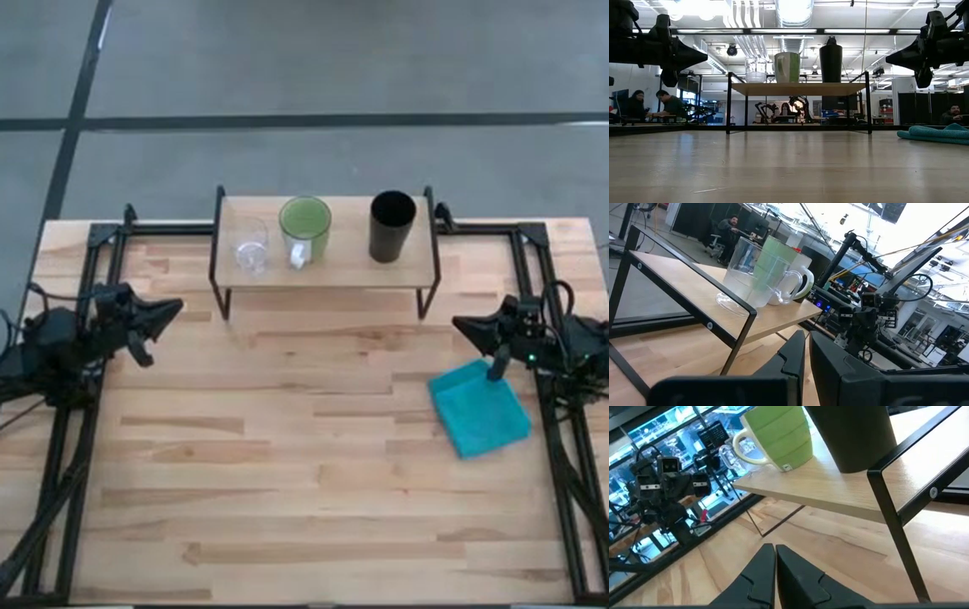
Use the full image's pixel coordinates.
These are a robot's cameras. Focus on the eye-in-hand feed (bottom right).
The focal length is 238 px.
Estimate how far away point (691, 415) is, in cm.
350.5
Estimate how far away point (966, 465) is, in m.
0.17
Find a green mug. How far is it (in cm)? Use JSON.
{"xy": [779, 430], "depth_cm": 32.3}
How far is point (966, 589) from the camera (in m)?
0.23
